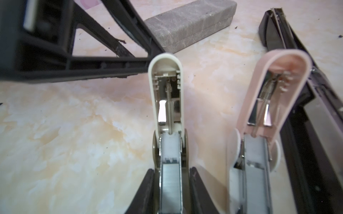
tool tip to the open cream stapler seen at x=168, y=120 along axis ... 1.3 cm.
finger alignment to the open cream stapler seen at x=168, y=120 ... 0.1 cm left and 3.9 cm up.
